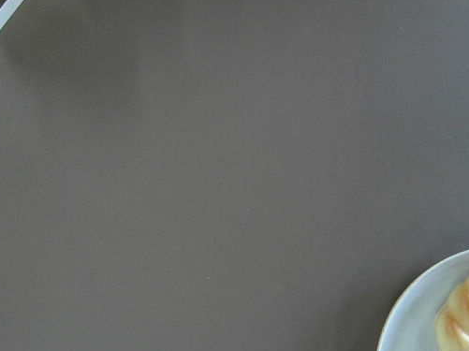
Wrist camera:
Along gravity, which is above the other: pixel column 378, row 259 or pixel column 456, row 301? pixel column 456, row 301
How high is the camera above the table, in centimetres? 35.9
